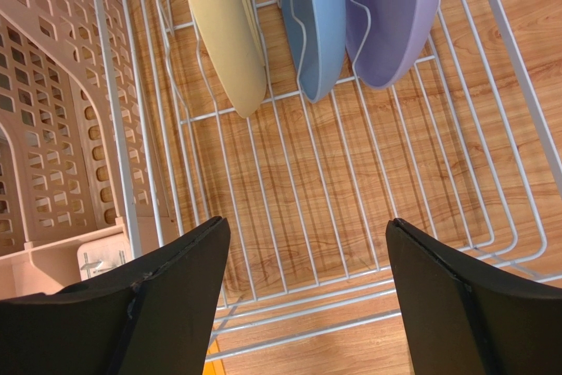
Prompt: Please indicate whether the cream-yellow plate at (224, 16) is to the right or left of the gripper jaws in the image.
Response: left

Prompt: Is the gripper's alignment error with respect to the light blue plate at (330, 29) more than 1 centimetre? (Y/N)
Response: Y

